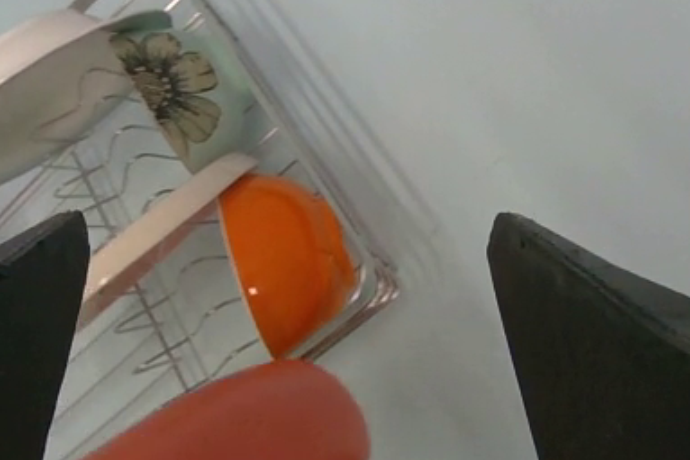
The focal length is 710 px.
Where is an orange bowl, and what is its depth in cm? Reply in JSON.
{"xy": [281, 230], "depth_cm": 37.4}
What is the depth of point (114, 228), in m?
0.584
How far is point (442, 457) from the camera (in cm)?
42.5
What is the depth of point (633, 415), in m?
0.088
